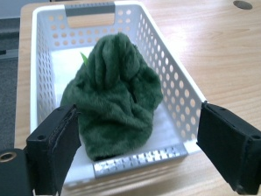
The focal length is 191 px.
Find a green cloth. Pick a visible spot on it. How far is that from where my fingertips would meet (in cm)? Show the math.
Where the fingertips would meet: at (135, 117), depth ≈ 11.4 cm
Green cloth: at (113, 95), depth ≈ 19.5 cm
Forward = object depth - fingertip depth = 19.5 - 11.4 = 8.1 cm
Right of the fingertips ≈ -1.6 cm
Down from the fingertips ≈ -1.7 cm
Straight-line distance = √(forward² + right² + down²) = √(8.1² + (-1.6)² + (-1.7)²) = 8.4 cm
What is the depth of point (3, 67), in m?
1.123
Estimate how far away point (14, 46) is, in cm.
123.2
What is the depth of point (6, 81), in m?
1.064
